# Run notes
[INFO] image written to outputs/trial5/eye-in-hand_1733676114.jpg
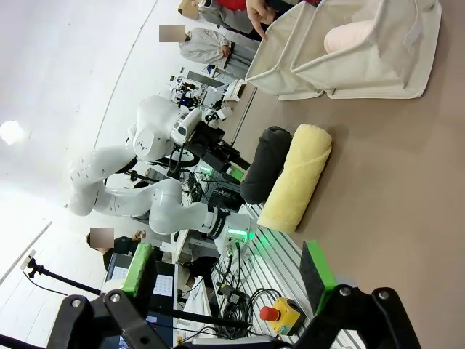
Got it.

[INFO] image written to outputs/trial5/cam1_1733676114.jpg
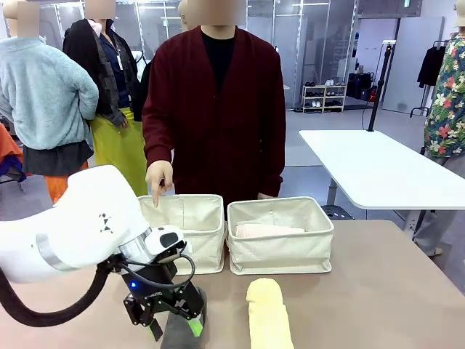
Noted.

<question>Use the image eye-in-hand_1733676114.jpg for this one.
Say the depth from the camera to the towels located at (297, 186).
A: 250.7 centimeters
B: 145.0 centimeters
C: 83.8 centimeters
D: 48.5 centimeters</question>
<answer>D</answer>
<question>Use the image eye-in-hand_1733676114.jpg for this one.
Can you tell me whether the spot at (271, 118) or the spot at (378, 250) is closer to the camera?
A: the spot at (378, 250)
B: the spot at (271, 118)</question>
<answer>A</answer>
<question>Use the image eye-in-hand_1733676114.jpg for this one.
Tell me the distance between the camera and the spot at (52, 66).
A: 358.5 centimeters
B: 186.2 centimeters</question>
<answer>A</answer>
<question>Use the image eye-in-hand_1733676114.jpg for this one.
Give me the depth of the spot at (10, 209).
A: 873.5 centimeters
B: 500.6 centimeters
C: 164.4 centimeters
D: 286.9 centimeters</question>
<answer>D</answer>
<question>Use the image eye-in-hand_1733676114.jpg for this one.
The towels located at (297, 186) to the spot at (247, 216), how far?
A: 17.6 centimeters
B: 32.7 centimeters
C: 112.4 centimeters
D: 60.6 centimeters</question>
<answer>D</answer>
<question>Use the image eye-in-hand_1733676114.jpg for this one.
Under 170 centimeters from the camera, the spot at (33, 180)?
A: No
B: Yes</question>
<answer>A</answer>
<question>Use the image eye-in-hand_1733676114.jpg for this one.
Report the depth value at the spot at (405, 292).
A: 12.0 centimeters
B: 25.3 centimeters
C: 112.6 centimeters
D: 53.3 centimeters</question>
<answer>B</answer>
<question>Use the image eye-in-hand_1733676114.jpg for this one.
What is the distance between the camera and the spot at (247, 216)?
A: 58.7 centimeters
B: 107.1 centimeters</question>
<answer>B</answer>
